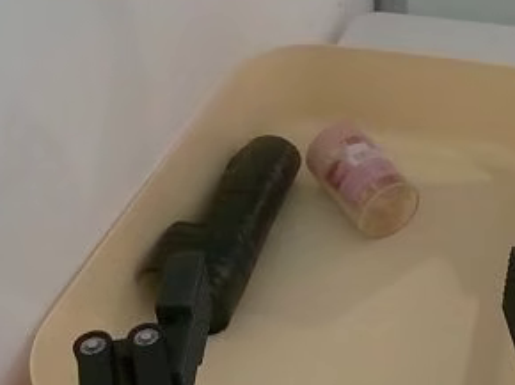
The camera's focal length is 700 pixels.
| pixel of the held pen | not in view |
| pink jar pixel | (363, 178) |
